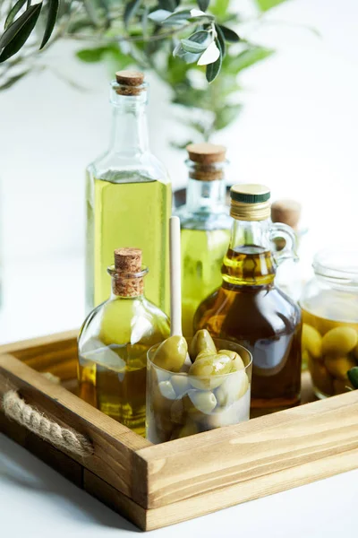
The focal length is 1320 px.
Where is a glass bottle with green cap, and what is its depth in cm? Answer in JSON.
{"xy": [257, 301], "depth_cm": 96.1}
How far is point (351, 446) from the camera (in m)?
0.940
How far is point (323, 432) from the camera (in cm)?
91.9
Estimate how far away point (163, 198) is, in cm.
100.9
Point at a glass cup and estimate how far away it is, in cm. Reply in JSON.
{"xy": [196, 398], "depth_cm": 87.5}
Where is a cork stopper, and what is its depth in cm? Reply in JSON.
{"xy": [127, 273], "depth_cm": 92.7}
